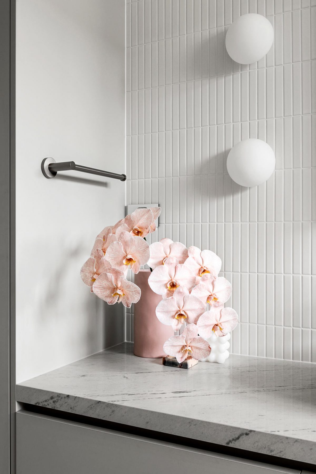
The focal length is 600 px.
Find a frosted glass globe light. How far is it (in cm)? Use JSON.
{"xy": [249, 38], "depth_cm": 159.6}
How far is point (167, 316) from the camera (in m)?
1.514
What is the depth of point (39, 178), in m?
1.531
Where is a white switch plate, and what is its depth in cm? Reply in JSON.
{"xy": [141, 206], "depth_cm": 186.5}
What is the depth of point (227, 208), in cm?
174.0
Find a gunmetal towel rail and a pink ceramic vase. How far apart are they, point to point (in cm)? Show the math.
Gunmetal towel rail: pixel (70, 165), depth ≈ 152.4 cm
Pink ceramic vase: pixel (148, 321), depth ≈ 165.7 cm
Difference in the image plane ≈ 45.6 cm
Depth difference = 165.7 - 152.4 = 13.3 cm
Total distance = √(difference in the image plane² + depth difference²) = √(45.6² + 13.3²) = 47.5 cm
